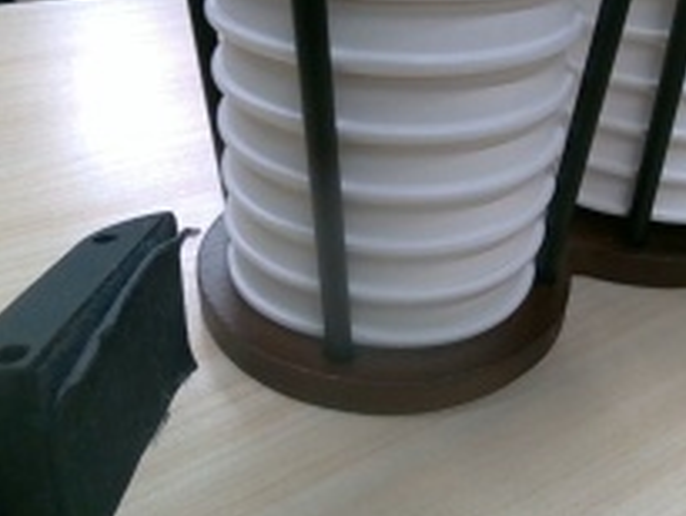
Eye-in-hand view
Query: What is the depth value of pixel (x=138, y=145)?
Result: 29.4 centimeters
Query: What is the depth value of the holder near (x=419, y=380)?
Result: 17.4 centimeters
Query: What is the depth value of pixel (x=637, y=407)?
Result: 18.1 centimeters
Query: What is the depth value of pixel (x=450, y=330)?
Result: 17.9 centimeters
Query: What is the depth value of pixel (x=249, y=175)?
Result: 17.1 centimeters
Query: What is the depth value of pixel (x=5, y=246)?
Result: 23.5 centimeters
